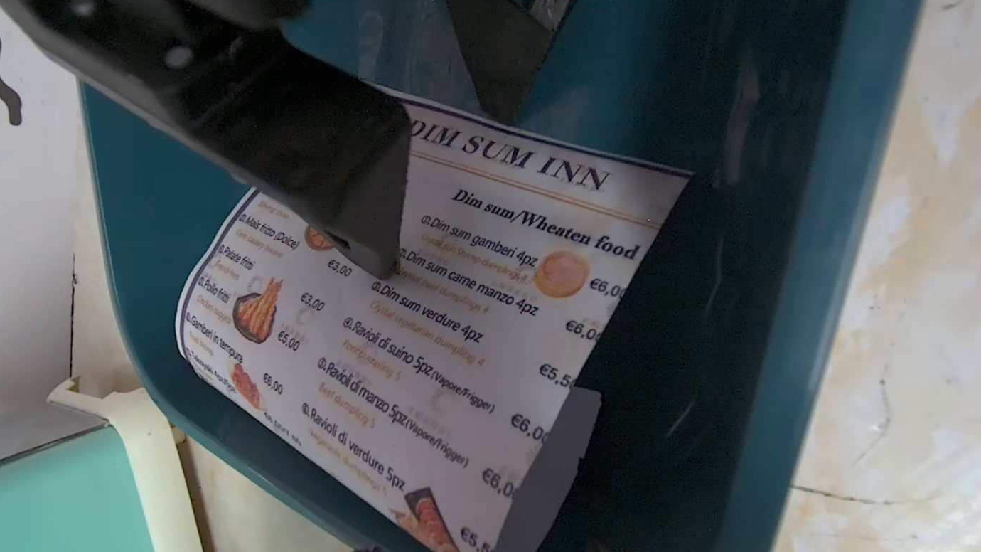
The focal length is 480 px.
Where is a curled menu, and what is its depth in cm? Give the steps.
Position in the image: (410, 375)
Endpoints: (342, 482), (479, 119)
Apparent size = sqrt((479 - 342)**2 + (482 - 119)**2) = 388 px
Real size ~ 10.7 cm
Distance from the camera = focal length * real size / apparent size = 480 * 10.7 / 388 = 13.2 cm
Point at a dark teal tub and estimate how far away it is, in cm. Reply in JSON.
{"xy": [727, 64], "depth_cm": 12.4}
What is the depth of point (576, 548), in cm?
12.6
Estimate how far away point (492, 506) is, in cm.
10.3
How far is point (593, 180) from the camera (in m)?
0.129
